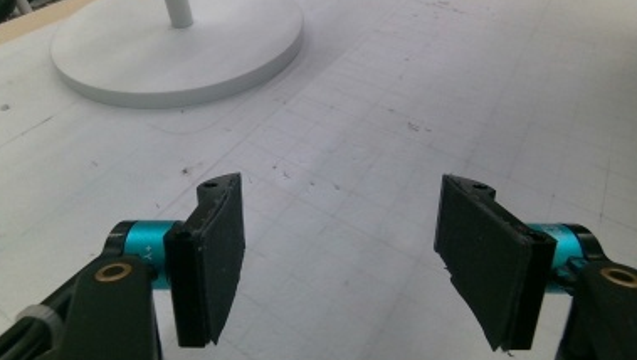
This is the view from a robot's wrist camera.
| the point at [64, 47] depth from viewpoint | 0.282 m |
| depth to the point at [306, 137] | 0.234 m |
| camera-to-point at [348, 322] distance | 0.157 m |
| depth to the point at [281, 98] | 0.261 m |
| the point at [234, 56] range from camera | 0.278 m |
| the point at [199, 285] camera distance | 0.075 m |
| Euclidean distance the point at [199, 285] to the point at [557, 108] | 0.276 m |
